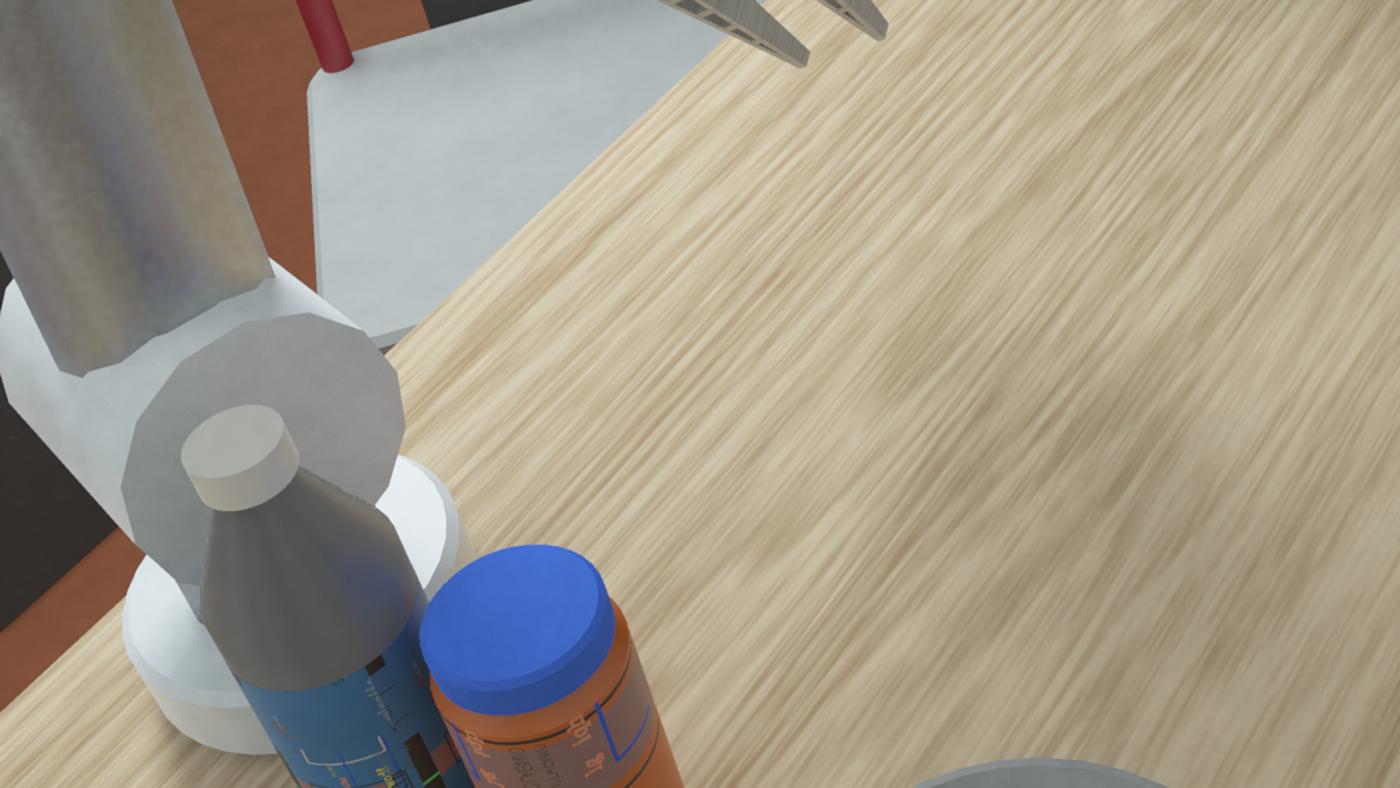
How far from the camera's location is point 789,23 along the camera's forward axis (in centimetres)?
97.8

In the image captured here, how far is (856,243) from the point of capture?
2.687 feet

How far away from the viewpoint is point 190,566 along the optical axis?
590 mm

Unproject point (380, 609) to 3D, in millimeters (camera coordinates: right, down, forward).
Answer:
(-94, 63, 532)

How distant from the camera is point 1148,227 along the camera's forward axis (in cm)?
78.5

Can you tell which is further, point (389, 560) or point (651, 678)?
point (651, 678)

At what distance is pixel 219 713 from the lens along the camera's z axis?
644 mm

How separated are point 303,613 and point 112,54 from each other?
6.65 inches

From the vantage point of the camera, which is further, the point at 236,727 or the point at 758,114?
the point at 758,114

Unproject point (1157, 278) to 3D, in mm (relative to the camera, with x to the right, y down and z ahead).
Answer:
(191, -48, 758)

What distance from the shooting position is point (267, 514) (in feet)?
1.68

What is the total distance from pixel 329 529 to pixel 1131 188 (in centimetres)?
43.3

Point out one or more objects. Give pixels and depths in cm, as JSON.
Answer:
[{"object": "bottle", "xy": [315, 613], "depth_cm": 52.1}]

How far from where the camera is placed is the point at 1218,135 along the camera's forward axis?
82.4 cm

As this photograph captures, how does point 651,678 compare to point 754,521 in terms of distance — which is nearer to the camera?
point 651,678

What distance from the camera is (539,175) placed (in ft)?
4.37

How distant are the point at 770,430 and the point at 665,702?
140 millimetres

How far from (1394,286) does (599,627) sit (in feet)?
1.26
